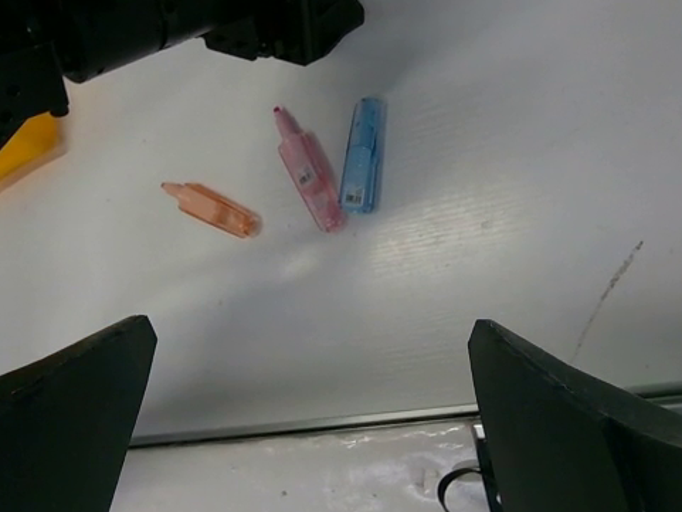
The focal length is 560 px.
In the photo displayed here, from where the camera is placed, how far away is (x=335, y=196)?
0.429m

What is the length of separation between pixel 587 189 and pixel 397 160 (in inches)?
5.11

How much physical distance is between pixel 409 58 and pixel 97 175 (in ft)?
1.136

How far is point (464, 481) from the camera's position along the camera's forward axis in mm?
383

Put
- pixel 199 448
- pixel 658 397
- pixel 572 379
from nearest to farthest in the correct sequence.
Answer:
pixel 572 379 → pixel 658 397 → pixel 199 448

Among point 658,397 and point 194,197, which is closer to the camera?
point 658,397

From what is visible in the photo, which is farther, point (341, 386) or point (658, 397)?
point (341, 386)

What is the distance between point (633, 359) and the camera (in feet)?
1.107

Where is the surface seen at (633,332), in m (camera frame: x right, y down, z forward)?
(0.176, 0.046, 0.337)

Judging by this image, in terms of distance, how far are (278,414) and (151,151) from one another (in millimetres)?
274

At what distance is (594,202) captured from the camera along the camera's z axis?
1.132 ft

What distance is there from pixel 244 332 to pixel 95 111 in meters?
0.286

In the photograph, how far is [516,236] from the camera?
368 mm

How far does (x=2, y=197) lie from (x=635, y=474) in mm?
733

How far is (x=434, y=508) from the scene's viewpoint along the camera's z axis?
0.395 meters

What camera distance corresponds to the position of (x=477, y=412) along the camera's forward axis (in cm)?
38.4

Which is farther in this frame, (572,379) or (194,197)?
(194,197)

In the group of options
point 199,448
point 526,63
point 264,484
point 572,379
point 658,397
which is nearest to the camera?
point 572,379

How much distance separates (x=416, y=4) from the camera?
39.7 centimetres

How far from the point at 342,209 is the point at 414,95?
0.319 feet

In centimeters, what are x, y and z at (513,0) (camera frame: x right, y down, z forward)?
(11.3, -16.7, 36.5)

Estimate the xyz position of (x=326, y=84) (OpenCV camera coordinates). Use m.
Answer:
(-0.011, -0.133, 0.433)

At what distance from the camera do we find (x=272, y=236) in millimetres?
461
